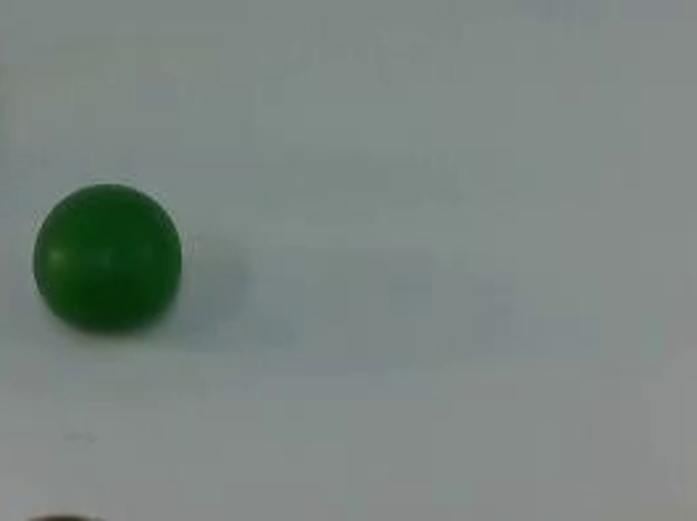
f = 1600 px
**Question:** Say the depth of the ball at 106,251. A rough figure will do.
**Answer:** 453 millimeters

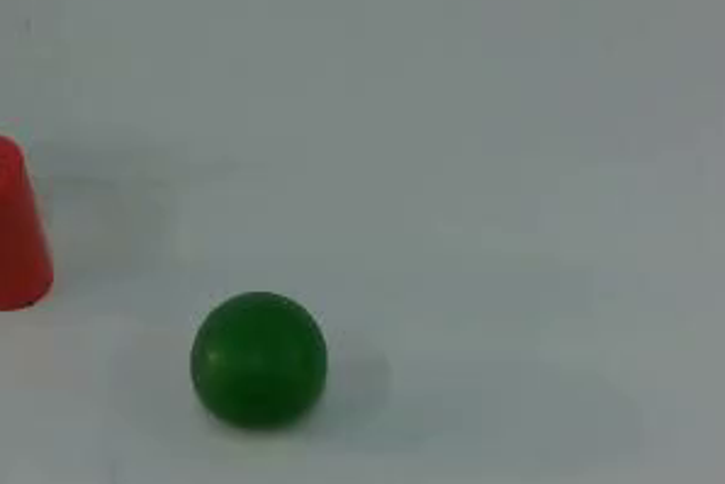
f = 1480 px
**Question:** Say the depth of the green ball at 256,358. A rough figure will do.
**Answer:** 452 millimeters

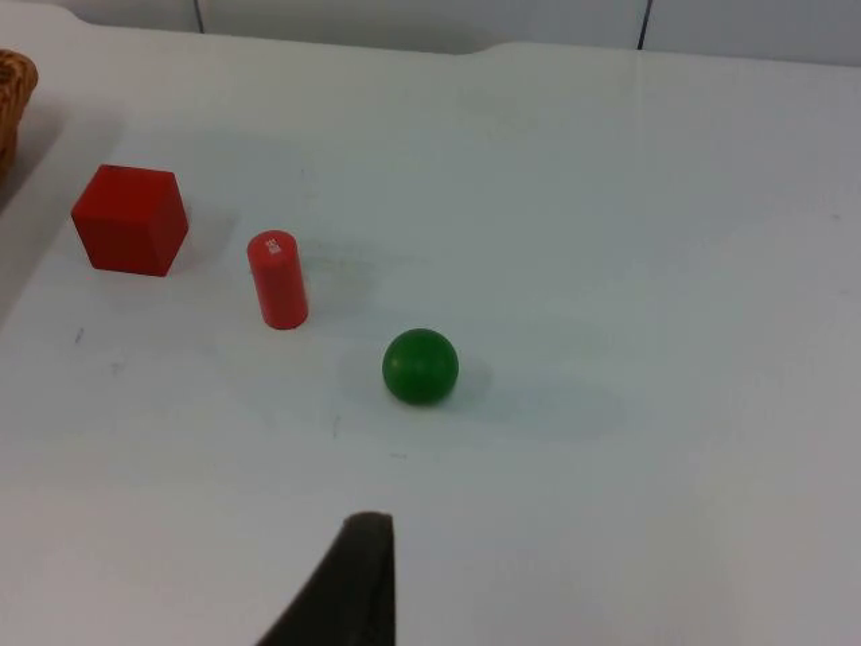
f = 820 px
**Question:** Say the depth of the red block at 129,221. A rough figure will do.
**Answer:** 505 millimeters

